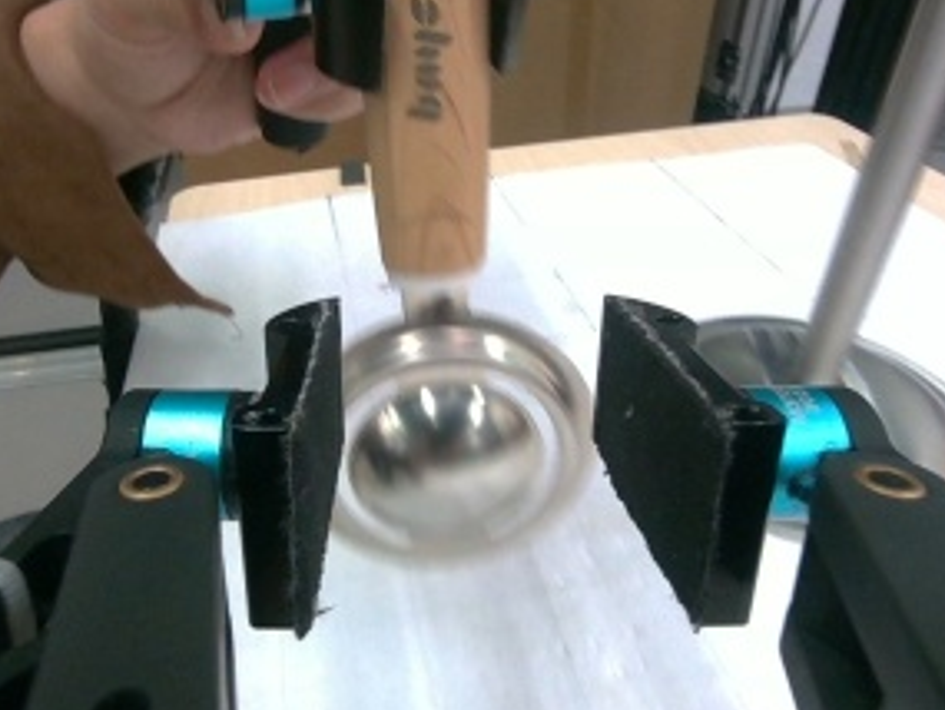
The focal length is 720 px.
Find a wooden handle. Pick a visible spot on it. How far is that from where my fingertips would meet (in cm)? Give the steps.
Where the fingertips would meet: at (454, 373), depth ≈ 11.2 cm
Wooden handle: at (429, 107), depth ≈ 12.9 cm
Ahead = object depth − fingertip depth = 12.9 − 11.2 = 1.7 cm
Right of the fingertips ≈ -0.3 cm
Down from the fingertips ≈ -4.7 cm
Total distance = √(ahead² + right² + down²) = √(1.7² + (-0.3)² + (-4.7)²) = 5.0 cm
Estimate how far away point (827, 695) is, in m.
0.07
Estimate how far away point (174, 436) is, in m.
0.08
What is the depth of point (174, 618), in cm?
5.2
